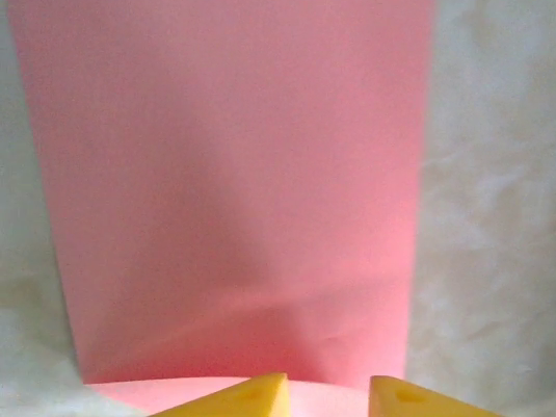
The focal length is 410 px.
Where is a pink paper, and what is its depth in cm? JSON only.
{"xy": [230, 138], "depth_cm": 9.8}
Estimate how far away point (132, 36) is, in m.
0.082
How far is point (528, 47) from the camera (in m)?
0.145
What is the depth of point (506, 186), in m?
0.159
